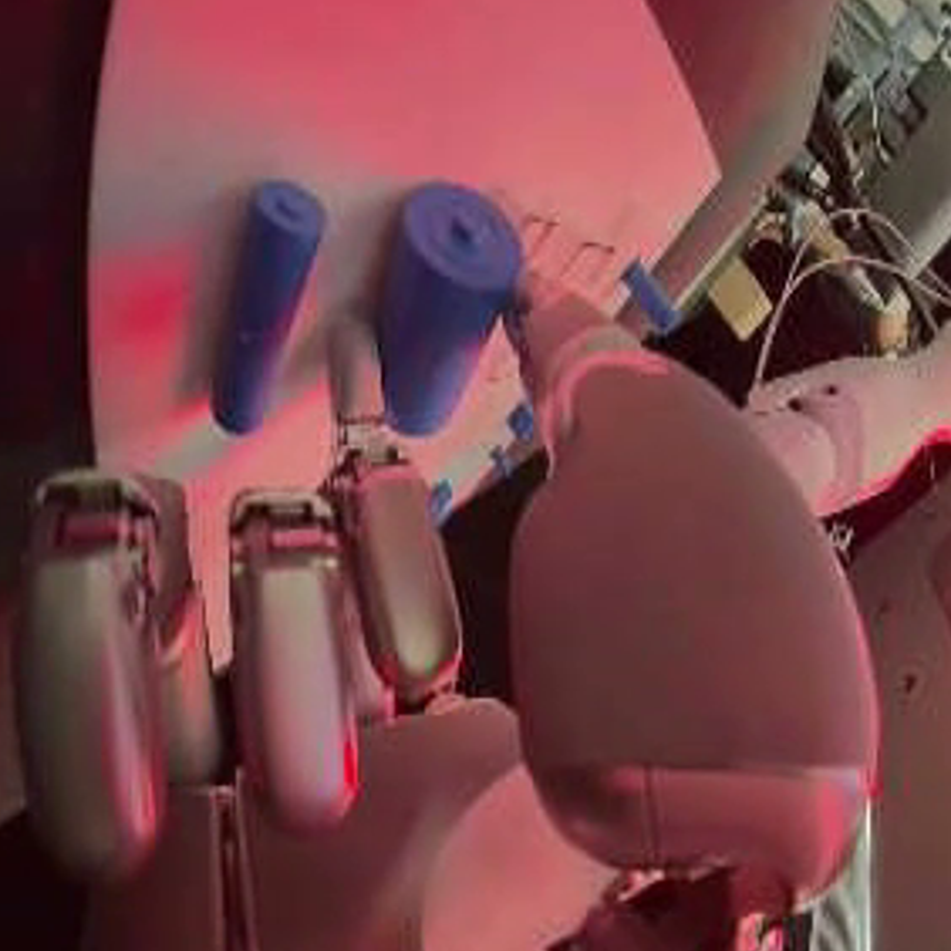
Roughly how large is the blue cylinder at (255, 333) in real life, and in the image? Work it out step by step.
Real size ≈ 4.7 cm
Edges: (232, 430), (293, 184)
Apparent size = √((293 - 232)² + (430 - 184)²) = 253 px
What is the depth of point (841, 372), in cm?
35.3
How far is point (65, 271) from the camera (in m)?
0.062
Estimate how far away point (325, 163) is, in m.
0.085
